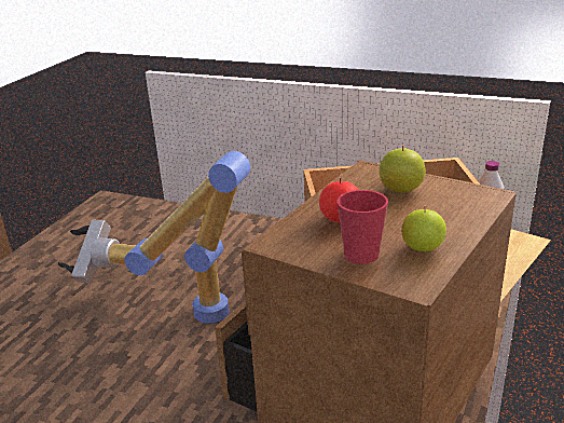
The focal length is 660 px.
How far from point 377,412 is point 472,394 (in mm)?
286

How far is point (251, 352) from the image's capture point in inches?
41.98

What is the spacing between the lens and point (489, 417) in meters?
2.203

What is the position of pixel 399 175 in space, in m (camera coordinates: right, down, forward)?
(0.186, -0.057, 1.054)

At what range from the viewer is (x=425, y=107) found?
1.819 meters

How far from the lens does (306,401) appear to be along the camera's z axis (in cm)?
101.8

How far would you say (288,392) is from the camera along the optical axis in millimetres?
1033

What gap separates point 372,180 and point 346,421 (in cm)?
40.3

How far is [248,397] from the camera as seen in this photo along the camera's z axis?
1117 mm

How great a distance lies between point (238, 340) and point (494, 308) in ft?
1.459

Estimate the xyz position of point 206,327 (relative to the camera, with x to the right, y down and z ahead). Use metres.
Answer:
(-0.155, 0.238, 1.351)

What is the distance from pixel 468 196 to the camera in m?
1.070

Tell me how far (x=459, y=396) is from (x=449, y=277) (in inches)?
12.23

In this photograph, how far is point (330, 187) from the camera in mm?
993

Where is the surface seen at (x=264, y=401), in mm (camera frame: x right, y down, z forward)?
(-29, 313, 1077)

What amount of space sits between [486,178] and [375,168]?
1.559ft

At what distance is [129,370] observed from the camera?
4.076 feet

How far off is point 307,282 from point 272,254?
0.226ft
